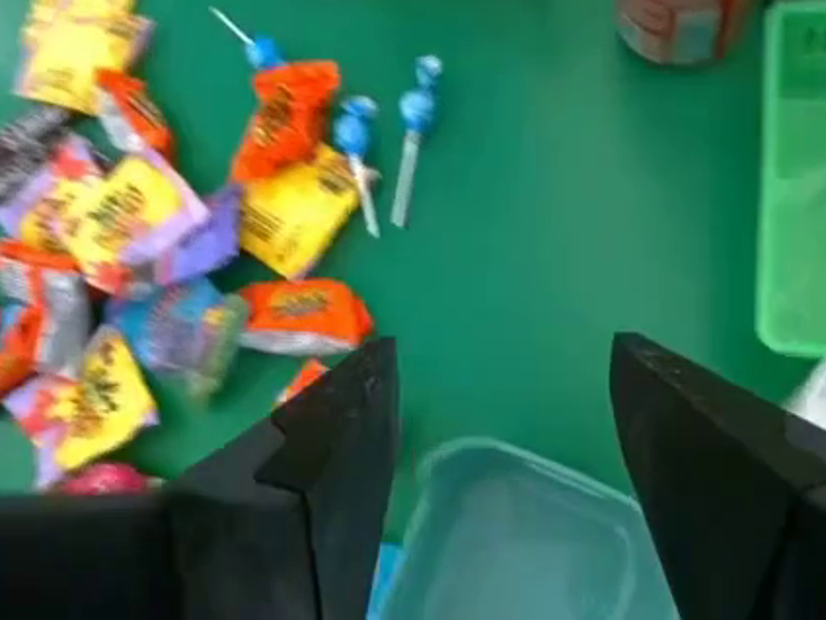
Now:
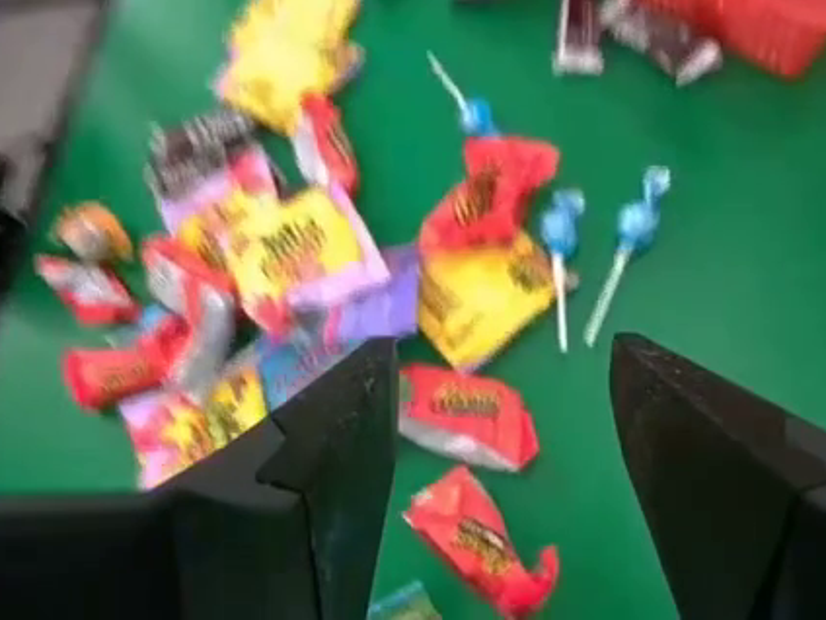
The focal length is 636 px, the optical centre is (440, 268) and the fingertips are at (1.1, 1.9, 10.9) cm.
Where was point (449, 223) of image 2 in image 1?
[255, 154]
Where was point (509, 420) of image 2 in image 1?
[342, 309]
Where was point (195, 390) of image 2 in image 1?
[66, 367]
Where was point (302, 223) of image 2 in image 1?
[123, 190]
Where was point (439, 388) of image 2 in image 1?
[273, 298]
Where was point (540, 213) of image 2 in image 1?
[333, 123]
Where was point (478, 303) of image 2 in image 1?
[296, 217]
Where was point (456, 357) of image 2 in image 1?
[287, 269]
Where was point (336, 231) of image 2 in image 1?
[154, 189]
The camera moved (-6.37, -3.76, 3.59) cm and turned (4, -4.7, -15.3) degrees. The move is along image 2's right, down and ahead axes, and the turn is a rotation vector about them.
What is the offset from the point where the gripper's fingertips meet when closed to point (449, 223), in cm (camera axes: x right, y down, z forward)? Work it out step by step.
Match in image 1: (255, 154)
Lens distortion: small
With the camera's turn undone = (255, 154) rotated by (-4, 4.7, 15.3) degrees = (341, 164)
Disparity in x = 341 − 449 = -108 px
Pixels from centre = 341 − 440 = -99 px
Depth = (focal length × move right − pixels from centre × move ahead) / disparity = (636 × (-6.37) − (-99) × 3.59) / (-108) = (-4051.32 − (-355.41)) / (-108) = -3695.91 / (-108) = 34.2 cm
Right of the camera = (x − centre x) × depth / focal length = (449 − 440) × 34.2 / 636 = 0.5 cm
Down from the camera = (y − centre y) × depth / focal length = (223 − 268) × 34.2 / 636 = -2.4 cm
From the fingertips = (right, down, depth) − fingertips = (0.5, -2.4, 34.2) − (1.1, 1.9, 10.9) = (-0.6, -4.3, 23.3) cm
Between the fingers? no
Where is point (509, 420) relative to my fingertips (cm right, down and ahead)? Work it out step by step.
Match in image 1: (342, 309)
Lens distortion: small
With the camera's turn undone = (342, 309) rotated by (-4, 4.7, 15.3) degrees = (381, 332)
Disparity in x = 381 − 509 = -128 px
Pixels from centre = 381 − 440 = -59 px
Depth = (focal length × move right − pixels from centre × move ahead) / disparity = (636 × (-6.37) − (-59) × 3.59) / (-128) = (-4051.32 − (-211.81)) / (-128) = -3839.51 / (-128) = 30.0 cm
Right of the camera = (x − centre x) × depth / focal length = (509 − 440) × 30.0 / 636 = 3.3 cm
Down from the camera = (y − centre y) × depth / focal length = (420 − 268) × 30.0 / 636 = 7.2 cm
From the fingertips = (right, down, depth) − fingertips = (3.3, 7.2, 30.0) − (1.1, 1.9, 10.9) = (2.2, 5.3, 19.1) cm
Between the fingers? no
